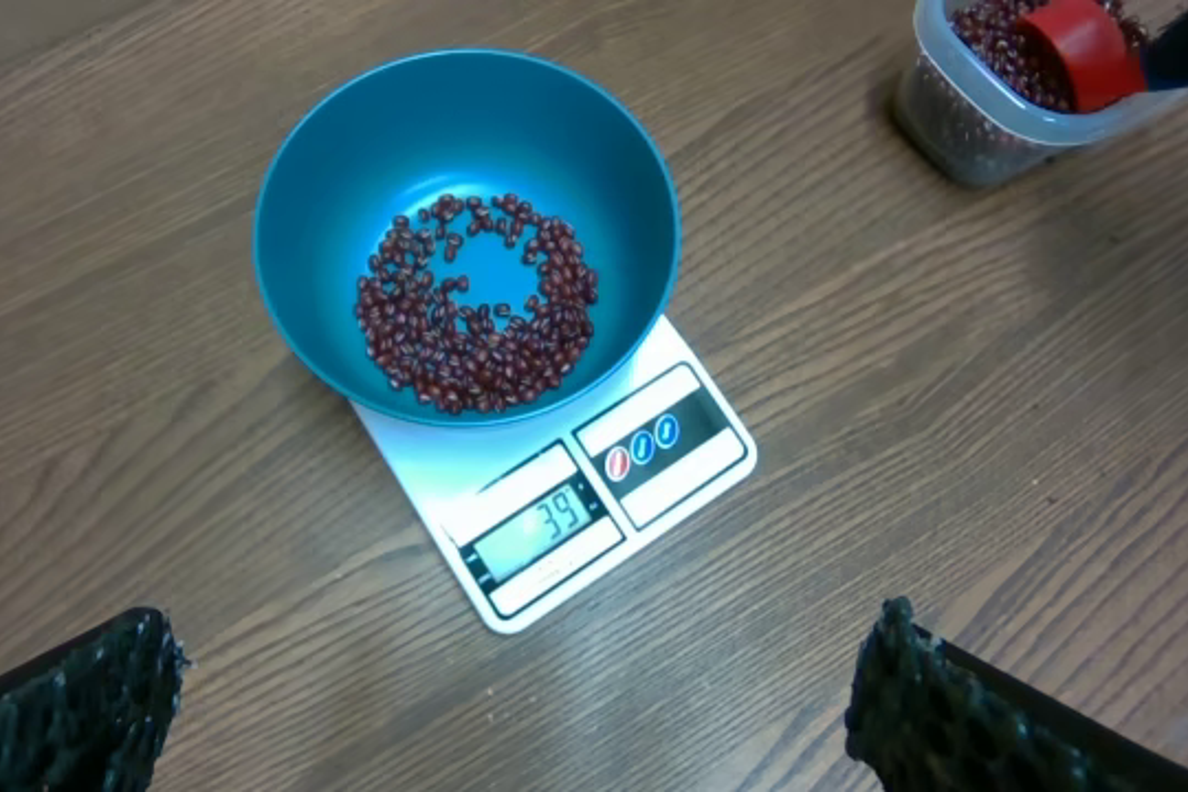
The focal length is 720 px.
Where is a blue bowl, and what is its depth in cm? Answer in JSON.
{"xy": [463, 122], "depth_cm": 33.0}
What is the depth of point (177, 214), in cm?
39.7
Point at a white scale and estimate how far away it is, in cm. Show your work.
Location: (546, 493)
Edges: (427, 524), (692, 354)
Size in pixels = √((692 - 427)² + (524 - 354)²) = 315 px
Actual size ≈ 15.0 cm
Depth = focal length · actual size / size in pixels = 720 · 15.0 / 315 = 34.3 cm
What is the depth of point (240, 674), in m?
0.321
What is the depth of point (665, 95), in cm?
42.6
